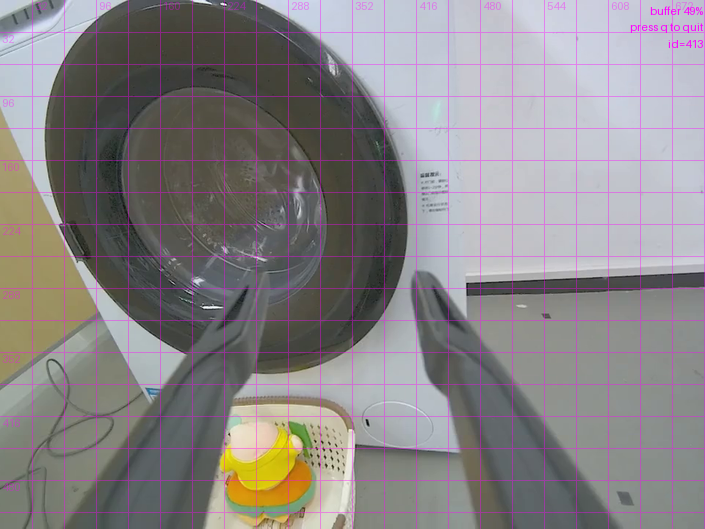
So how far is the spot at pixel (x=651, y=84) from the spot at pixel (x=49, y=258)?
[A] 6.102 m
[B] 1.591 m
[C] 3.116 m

B

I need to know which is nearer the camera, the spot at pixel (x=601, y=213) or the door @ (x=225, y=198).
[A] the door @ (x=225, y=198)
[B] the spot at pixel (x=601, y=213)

A

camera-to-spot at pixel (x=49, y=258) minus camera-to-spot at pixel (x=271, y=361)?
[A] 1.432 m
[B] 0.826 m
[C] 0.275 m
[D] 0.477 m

D

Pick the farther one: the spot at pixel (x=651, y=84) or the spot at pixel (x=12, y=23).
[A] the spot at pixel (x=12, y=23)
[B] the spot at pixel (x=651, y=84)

B

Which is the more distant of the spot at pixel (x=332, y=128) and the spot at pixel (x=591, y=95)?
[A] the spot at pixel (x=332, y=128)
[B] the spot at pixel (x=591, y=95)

B

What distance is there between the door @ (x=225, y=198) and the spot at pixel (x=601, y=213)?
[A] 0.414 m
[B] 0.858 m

B

